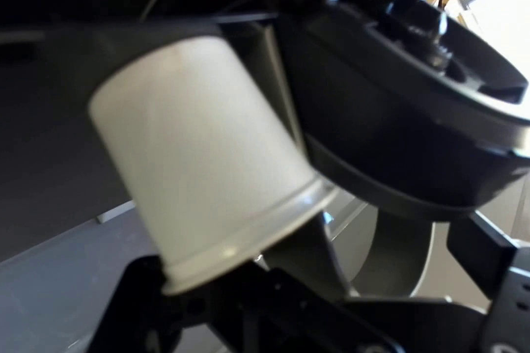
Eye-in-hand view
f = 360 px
the cup at pixel (202, 162) z-depth: 7.2 cm
the cup at pixel (202, 162) width, estimated: 3.8 cm
